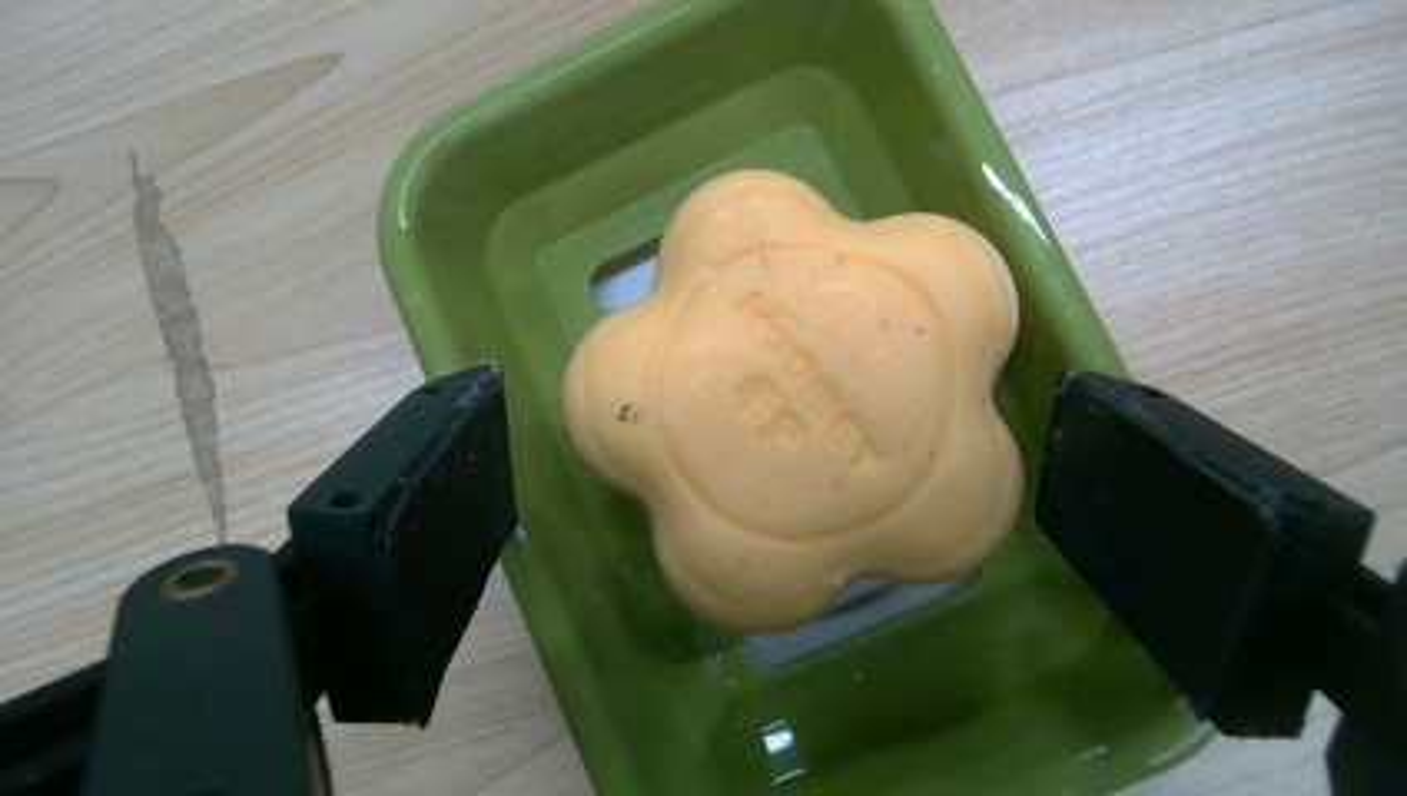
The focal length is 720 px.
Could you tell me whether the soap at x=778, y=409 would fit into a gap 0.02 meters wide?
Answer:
no
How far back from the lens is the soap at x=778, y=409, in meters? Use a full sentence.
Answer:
The soap at x=778, y=409 is at a depth of 0.094 meters.
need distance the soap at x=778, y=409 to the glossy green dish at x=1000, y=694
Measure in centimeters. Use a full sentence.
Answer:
The 3D distance between the soap at x=778, y=409 and the glossy green dish at x=1000, y=694 comes to 6.4 centimeters.
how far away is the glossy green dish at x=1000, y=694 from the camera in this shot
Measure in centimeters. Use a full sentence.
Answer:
From the viewpoint of this photo, the glossy green dish at x=1000, y=694 is 11.6 centimeters away.
